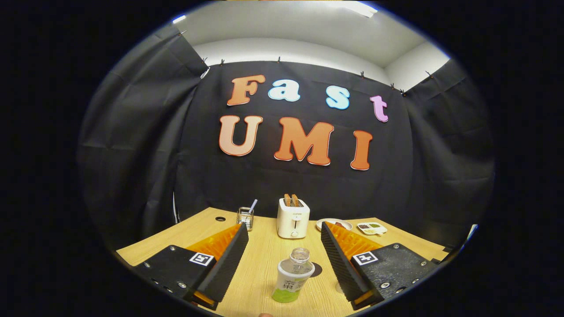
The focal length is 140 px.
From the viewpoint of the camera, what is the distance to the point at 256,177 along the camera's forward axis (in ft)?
2.781

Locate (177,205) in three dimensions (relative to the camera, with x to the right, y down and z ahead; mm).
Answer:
(-779, 341, 777)

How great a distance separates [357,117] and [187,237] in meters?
1.260

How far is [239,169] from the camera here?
0.853 meters

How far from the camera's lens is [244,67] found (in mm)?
928

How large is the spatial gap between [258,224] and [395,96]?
66.37 inches

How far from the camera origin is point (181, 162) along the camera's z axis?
0.814 meters

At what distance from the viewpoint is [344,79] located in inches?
37.75

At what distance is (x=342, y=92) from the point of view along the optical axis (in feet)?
3.066

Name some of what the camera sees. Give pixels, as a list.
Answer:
- uncapped bottle [294,275]

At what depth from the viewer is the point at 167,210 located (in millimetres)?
682

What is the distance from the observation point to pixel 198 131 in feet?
2.814

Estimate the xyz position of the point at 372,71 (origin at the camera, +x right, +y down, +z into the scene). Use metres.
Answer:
(1.035, -1.282, 1.127)

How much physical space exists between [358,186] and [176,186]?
1257mm

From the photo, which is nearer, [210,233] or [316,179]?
[210,233]

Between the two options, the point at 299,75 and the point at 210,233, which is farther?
the point at 299,75

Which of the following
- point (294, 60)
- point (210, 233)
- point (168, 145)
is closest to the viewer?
point (210, 233)

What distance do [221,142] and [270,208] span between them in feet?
1.874
